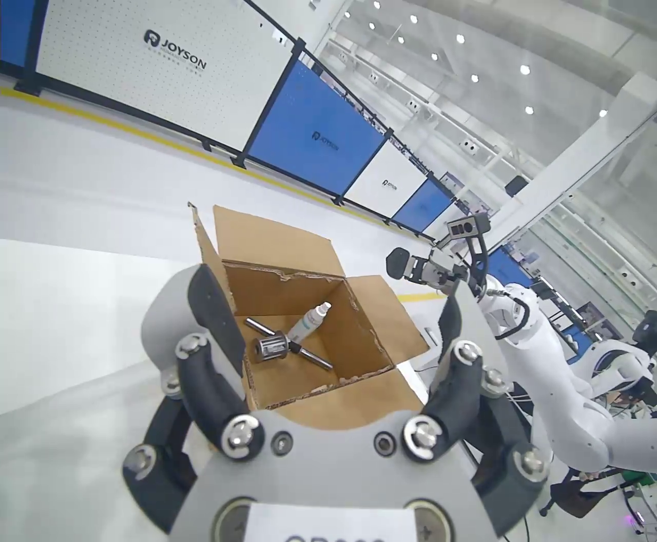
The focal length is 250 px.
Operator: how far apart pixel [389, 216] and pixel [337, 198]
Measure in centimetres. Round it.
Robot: Approx. 129 cm
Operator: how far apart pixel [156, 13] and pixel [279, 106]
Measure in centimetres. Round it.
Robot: Approx. 100 cm
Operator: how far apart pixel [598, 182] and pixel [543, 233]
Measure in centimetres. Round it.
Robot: Approx. 237 cm
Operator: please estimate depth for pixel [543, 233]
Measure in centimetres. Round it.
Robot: Approx. 821 cm
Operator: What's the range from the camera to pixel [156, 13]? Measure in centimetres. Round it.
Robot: Approx. 134 cm
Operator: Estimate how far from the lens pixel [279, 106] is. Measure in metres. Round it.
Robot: Approx. 2.12 m
